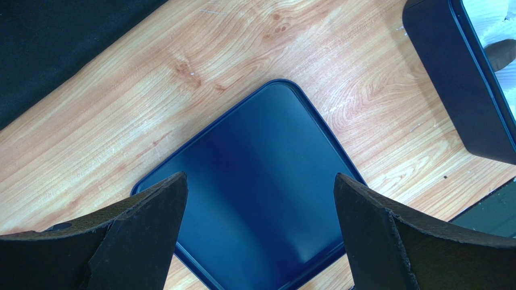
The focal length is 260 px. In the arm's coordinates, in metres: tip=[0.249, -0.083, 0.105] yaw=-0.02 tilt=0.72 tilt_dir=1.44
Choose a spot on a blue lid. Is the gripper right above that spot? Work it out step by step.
Blue lid: at (262, 161)
Spot straight below the gripper: (250, 150)
Error right in the image ≈ 0.011 m
Error up in the image ≈ -0.011 m
Image right, in the arm's axes = (cos(yaw), sin(yaw)) = (cos(-0.02), sin(-0.02)) = (1.000, -0.020)
Image up, in the arm's axes = (-sin(yaw), cos(yaw)) = (0.020, 1.000)
Move = error right × image right + error up × image up = 0.011 × (1.000, -0.020) + (-0.011) × (0.020, 1.000) = (0.011, -0.011) m
Target = tip + move = (0.249, -0.083) + (0.011, -0.011) = (0.260, -0.094) m
Distance to move = √(0.011² + (-0.011)²) = 0.016 m
Lined up (within 0.02 m)? 0.016 < 0.02, so yes
